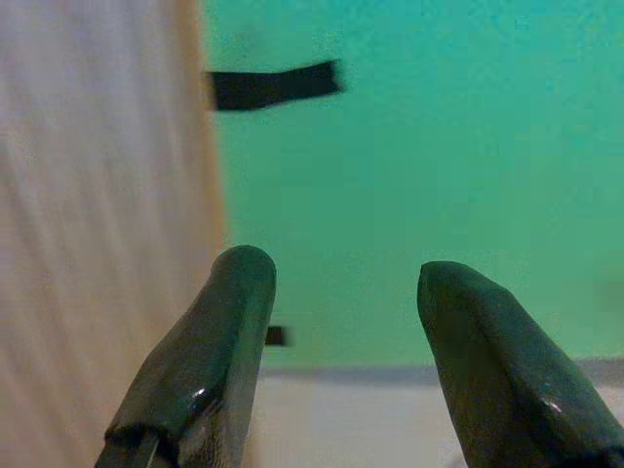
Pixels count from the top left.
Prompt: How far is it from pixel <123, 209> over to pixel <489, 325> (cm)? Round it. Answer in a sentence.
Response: As the crow flies, pixel <123, 209> to pixel <489, 325> is 39 cm.

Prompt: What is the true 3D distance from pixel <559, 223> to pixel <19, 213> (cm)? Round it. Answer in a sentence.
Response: The distance from pixel <559, 223> to pixel <19, 213> is 45 cm.

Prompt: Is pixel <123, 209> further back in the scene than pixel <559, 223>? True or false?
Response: True

